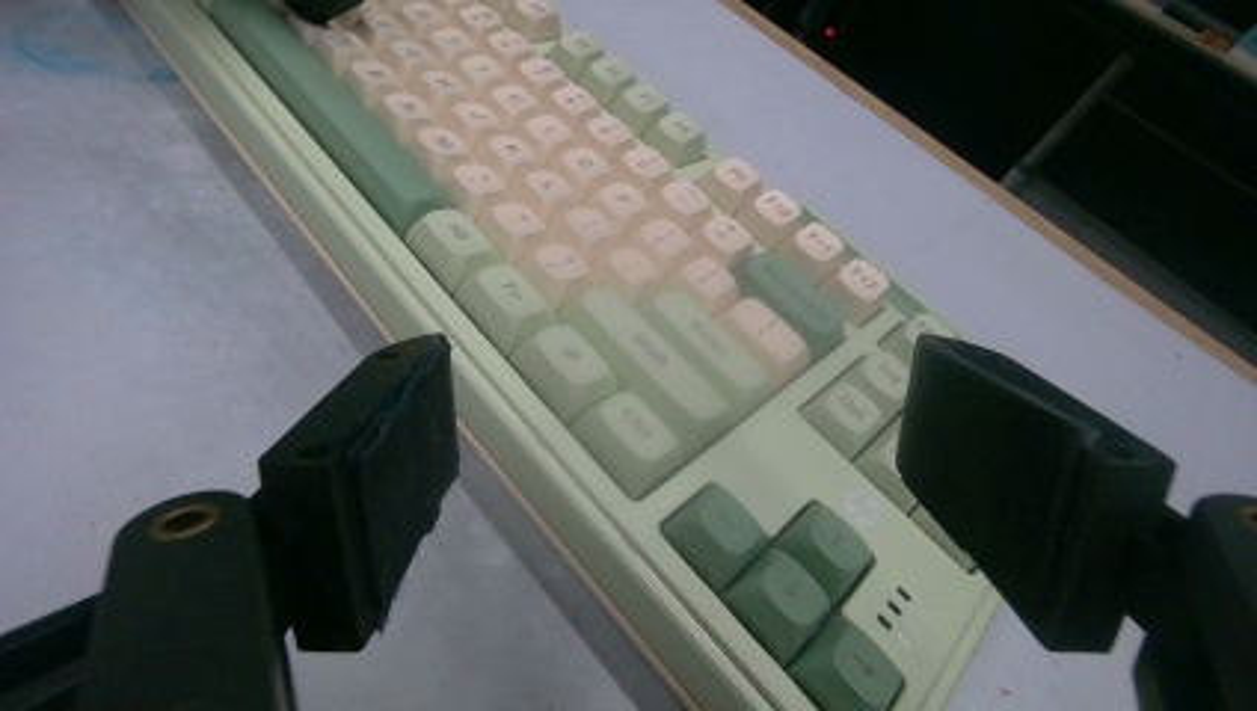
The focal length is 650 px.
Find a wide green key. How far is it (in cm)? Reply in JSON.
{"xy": [395, 185], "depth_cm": 17.4}
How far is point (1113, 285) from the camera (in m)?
0.417
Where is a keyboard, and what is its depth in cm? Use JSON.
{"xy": [683, 333], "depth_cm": 17.2}
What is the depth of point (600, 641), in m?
0.142
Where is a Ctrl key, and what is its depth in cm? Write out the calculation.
Position in the image: (621, 431)
Edges: (599, 405), (663, 479)
Apparent size = √((663 − 599)² + (479 − 405)²) = 98 px
Actual size ≈ 2.2 cm
Distance from the camera = focal length × actual size ÷ apparent size = 650 × 2.2 ÷ 98 = 14.6 cm
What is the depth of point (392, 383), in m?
0.081
